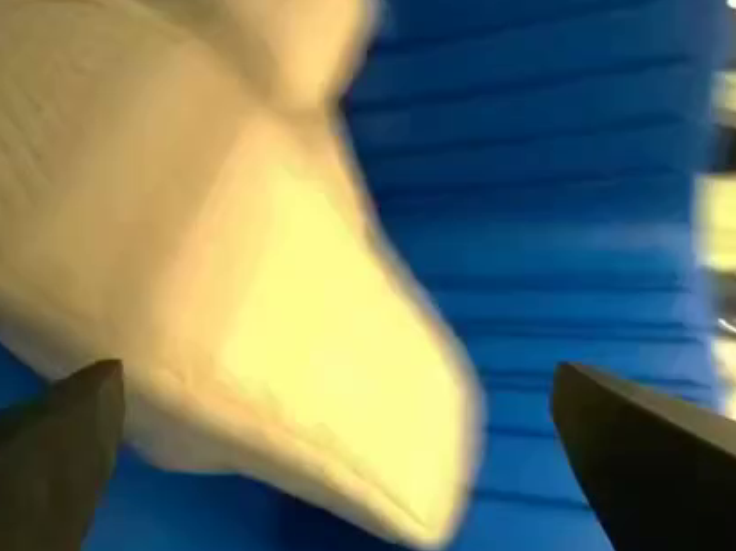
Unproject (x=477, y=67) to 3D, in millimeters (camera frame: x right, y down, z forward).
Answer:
(51, -99, 286)

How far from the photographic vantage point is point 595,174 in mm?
311

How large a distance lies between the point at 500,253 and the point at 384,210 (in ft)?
0.232

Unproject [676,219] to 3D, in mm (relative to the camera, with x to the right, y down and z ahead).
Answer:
(156, -29, 316)

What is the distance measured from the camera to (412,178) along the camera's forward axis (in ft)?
1.094

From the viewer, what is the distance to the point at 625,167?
1.003 feet

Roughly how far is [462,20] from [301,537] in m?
0.252

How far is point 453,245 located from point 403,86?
0.095 meters

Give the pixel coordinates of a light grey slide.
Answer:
(135, 249)

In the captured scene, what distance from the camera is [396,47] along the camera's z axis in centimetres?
28.5

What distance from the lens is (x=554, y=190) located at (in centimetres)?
32.1

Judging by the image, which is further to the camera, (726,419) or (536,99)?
(536,99)

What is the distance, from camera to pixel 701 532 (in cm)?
7.9

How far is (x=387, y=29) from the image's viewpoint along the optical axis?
0.279 metres

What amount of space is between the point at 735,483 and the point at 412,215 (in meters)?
0.282

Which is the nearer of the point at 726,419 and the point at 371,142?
the point at 726,419

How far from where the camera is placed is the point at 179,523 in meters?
0.204
